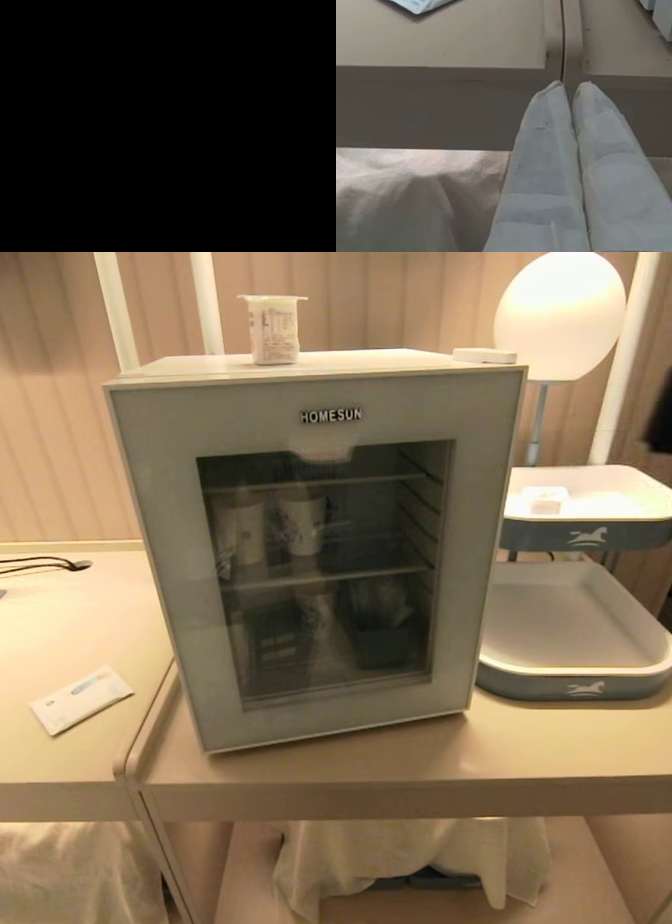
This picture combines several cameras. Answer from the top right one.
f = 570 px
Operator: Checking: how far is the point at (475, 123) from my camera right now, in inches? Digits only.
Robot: 20.2
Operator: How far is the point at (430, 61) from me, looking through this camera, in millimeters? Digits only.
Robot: 479
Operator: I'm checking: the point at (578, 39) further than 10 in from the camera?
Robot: yes
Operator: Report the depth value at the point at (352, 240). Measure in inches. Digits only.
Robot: 30.7
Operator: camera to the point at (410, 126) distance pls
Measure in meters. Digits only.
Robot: 0.516
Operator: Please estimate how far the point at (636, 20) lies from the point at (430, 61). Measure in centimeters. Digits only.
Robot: 19.8
